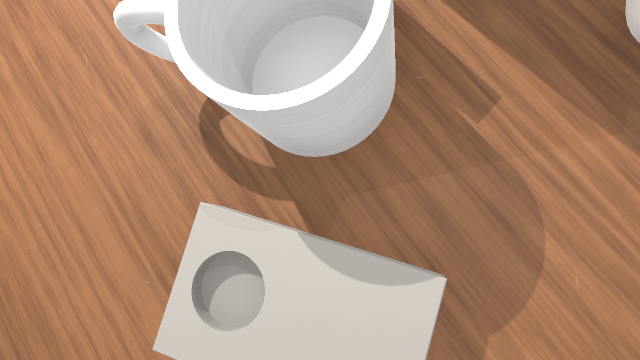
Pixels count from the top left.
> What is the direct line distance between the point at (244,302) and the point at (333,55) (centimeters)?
12.1
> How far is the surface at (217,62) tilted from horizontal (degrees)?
90
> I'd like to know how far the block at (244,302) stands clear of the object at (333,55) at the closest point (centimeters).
3.4
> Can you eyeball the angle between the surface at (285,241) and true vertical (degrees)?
90
